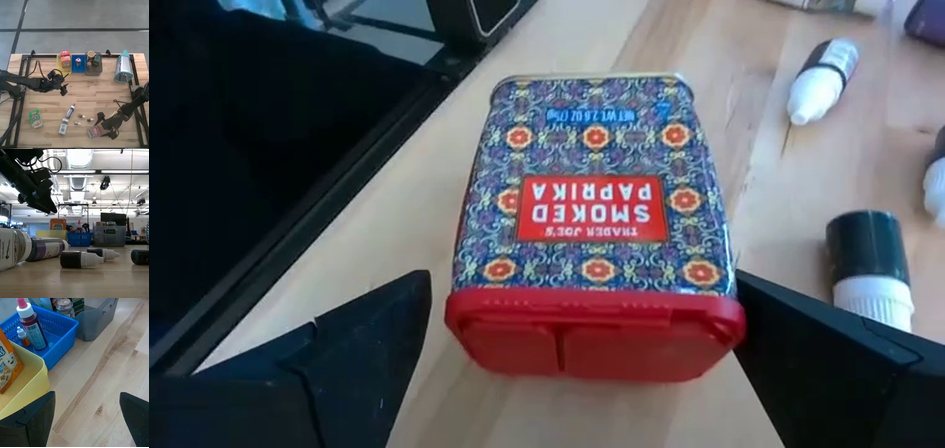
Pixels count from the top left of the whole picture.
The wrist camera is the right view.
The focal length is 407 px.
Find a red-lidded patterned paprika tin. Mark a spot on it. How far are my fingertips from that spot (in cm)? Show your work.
Where the fingertips would meet: pixel (584, 291), depth ~ 10.9 cm
Red-lidded patterned paprika tin: pixel (593, 224), depth ~ 9.8 cm
Ahead = object depth - fingertip depth = 9.8 - 10.9 = -1.1 cm
Right of the fingertips ~ 0.1 cm
Down from the fingertips ~ -1.8 cm
Total distance = sqrt(ahead**2 + right**2 + down**2) = sqrt((-1.1)**2 + 0.1**2 + (-1.8)**2) = 2.1 cm
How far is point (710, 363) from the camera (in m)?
0.100
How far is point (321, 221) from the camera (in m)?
0.160
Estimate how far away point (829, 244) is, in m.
0.126
